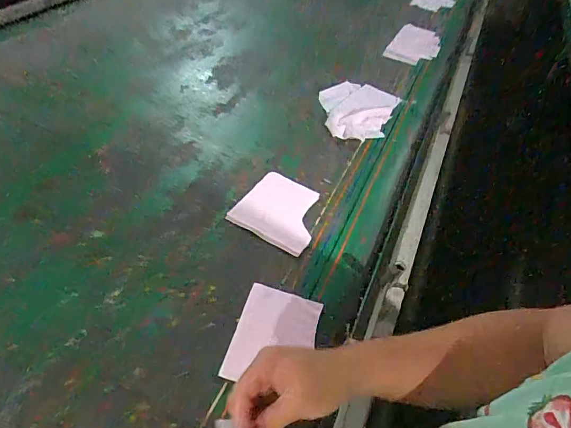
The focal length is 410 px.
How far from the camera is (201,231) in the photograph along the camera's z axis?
0.69 m

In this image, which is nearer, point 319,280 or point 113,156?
point 319,280

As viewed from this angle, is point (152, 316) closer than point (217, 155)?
Yes

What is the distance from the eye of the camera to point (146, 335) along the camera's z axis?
0.56 m

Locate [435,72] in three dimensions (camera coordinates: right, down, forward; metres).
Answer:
(0.493, -0.464, 1.342)

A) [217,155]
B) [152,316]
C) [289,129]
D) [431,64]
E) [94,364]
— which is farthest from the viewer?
[431,64]

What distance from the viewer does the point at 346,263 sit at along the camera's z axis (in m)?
0.70

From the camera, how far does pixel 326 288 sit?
66.0 cm

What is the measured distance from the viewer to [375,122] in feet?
3.31

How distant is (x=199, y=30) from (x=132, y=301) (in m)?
1.00

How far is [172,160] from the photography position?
817 millimetres

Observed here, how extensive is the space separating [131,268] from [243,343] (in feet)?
0.71

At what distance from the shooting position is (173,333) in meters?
0.57

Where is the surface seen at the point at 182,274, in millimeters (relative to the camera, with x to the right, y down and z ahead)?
(-162, 95, 633)

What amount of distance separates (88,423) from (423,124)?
3.370 ft

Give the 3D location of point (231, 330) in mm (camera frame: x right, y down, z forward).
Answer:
(-77, 167, 582)

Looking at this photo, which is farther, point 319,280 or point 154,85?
point 154,85

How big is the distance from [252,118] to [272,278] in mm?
476

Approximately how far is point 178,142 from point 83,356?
48.4 centimetres

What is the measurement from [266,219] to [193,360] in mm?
274

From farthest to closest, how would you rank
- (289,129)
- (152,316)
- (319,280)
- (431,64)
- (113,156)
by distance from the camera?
(431,64)
(289,129)
(113,156)
(319,280)
(152,316)

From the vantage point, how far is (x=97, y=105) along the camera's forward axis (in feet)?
2.81

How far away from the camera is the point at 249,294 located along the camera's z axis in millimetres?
606
